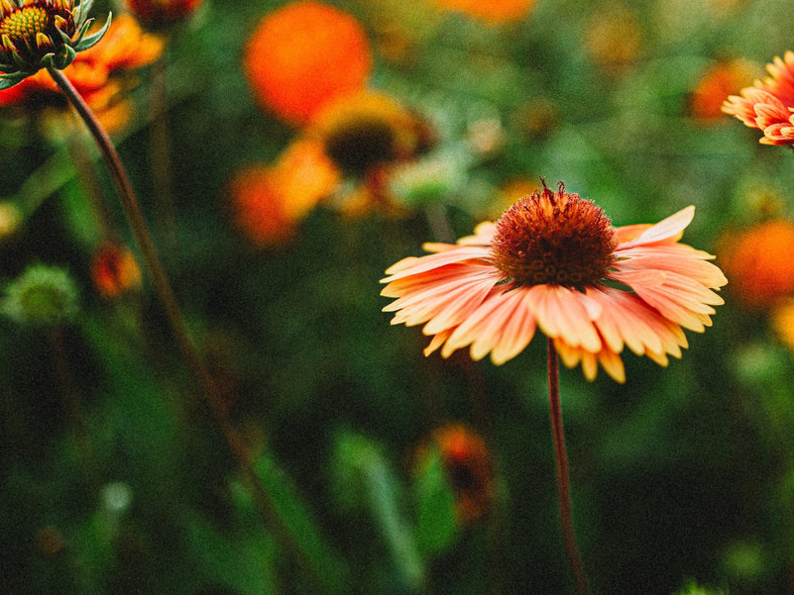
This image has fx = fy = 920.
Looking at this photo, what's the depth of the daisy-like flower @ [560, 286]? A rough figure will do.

Approximately 7 inches.

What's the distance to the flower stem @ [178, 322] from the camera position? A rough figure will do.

Roughly 8 inches.

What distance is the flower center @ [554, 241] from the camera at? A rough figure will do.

It's 7 inches away.

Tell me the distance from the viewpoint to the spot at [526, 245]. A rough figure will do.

Its depth is about 7 inches.

